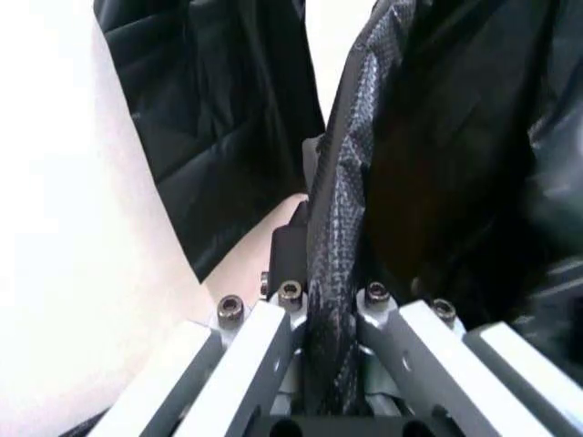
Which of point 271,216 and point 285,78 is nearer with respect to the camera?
point 285,78

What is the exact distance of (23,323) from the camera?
1.265 feet

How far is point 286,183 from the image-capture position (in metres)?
0.484

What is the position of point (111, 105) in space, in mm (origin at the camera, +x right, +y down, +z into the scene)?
(-212, -101, 347)

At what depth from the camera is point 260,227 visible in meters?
0.497

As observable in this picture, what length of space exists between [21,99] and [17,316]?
213 mm

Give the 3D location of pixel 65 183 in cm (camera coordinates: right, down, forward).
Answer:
(-27.3, -3.2, 35.4)

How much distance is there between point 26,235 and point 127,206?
113 mm

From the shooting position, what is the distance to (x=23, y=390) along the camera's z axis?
0.414 m

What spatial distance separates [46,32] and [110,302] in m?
0.268

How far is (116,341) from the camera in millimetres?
457

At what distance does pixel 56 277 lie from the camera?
0.384m

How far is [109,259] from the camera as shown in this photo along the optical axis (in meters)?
0.404

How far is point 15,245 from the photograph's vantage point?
0.355m

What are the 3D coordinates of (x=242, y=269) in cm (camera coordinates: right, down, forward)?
(-8.2, 6.5, 51.1)

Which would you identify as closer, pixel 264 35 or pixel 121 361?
pixel 264 35

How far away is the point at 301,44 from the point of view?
0.324m

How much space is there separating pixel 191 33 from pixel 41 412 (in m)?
0.470

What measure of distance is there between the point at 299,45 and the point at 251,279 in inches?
12.18

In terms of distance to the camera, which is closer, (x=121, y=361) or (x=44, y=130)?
(x=44, y=130)

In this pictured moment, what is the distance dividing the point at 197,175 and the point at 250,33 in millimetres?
154
